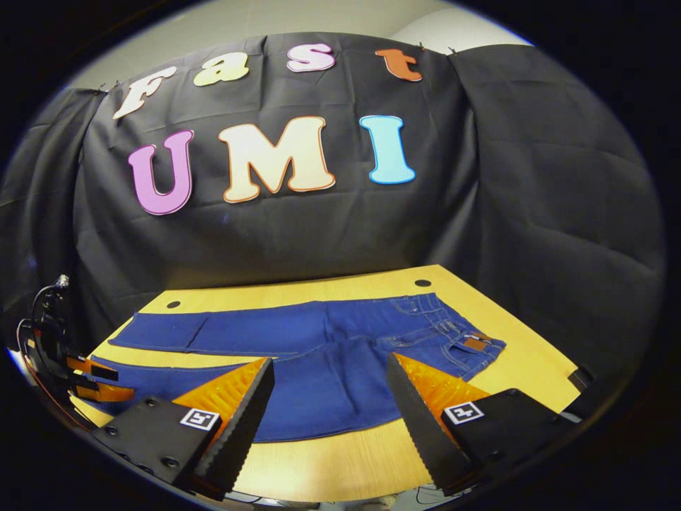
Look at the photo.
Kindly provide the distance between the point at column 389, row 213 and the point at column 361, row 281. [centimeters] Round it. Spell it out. Twenty-six centimetres.
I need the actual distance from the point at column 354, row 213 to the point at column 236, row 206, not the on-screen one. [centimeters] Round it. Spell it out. Thirty-seven centimetres.
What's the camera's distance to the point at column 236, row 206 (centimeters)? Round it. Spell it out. Sixty-three centimetres.
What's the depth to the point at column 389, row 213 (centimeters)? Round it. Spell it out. Seventy-two centimetres.
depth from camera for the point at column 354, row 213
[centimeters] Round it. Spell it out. Seventy centimetres.
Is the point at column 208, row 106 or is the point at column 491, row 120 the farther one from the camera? The point at column 491, row 120.
